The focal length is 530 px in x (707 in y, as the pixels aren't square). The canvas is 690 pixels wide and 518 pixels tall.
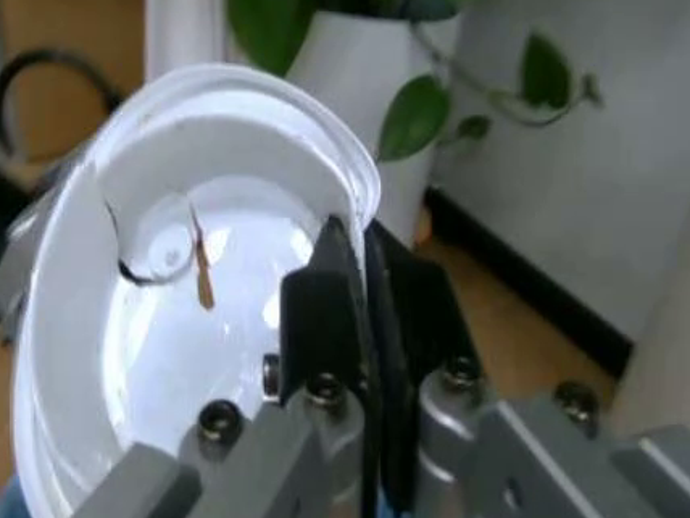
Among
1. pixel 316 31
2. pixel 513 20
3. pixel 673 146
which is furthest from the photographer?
pixel 513 20

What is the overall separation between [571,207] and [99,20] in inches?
41.50

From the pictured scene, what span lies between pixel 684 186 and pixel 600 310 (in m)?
0.219

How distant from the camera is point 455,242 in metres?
1.212

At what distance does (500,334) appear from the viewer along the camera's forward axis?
3.297 feet

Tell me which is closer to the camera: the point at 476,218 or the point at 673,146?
the point at 673,146

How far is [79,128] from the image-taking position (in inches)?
47.86

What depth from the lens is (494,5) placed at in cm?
106.7

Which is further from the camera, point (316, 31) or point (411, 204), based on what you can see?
point (411, 204)

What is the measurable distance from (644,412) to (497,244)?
0.716 metres

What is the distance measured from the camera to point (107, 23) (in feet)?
3.813

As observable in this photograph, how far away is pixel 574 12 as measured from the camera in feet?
3.097

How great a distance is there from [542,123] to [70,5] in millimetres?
1018

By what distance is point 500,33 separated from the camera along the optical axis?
41.95 inches

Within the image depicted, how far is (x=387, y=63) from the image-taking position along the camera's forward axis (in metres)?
0.729

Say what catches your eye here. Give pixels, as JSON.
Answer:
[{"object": "white disc", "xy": [173, 326]}]

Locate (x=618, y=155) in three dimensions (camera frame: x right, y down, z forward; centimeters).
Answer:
(46.1, -13.2, 92.4)

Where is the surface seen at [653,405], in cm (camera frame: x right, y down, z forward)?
(23.8, 8.5, 42.6)
